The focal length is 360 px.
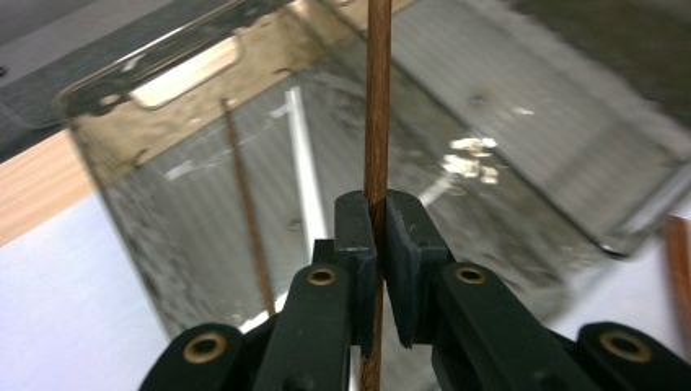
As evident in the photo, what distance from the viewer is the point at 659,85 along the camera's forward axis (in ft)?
0.830

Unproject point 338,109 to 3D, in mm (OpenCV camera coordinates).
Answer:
(-6, -69, 286)

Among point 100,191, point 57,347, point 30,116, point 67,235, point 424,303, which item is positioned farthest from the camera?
point 30,116

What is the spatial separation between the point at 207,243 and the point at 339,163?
0.362 feet

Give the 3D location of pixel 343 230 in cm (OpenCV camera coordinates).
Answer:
(-0.1, 0.8, 7.9)

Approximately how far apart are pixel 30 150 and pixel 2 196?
44 mm

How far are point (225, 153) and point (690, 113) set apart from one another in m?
0.339

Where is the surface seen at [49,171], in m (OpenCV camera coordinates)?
(-0.248, -0.020, 0.295)

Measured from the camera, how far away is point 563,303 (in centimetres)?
22.2

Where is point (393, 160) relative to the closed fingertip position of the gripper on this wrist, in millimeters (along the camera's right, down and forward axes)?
(26, -34, 150)

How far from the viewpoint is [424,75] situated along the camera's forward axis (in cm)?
29.7

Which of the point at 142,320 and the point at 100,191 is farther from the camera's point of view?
the point at 142,320

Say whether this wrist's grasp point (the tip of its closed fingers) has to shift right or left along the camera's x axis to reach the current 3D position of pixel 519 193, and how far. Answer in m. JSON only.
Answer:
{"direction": "right", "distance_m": 0.081}

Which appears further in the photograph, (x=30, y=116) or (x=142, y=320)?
(x=30, y=116)

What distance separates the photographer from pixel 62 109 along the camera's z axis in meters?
0.217

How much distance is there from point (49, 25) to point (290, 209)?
1.699 m

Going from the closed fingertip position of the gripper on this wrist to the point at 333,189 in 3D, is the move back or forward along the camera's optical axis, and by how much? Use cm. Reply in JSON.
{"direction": "forward", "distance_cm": 14.5}

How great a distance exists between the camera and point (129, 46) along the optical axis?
130.1cm

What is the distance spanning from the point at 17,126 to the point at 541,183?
156.6cm

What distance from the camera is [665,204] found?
9.66 inches

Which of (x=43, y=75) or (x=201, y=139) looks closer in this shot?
(x=201, y=139)

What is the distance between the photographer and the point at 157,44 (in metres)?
0.227

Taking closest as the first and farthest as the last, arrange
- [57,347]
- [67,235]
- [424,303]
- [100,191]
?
[424,303] < [100,191] < [57,347] < [67,235]

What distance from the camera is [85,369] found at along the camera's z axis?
0.218 metres

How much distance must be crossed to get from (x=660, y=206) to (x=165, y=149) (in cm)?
36.7

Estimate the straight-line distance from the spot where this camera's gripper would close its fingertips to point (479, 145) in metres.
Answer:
0.101

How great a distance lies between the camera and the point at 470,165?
0.201m
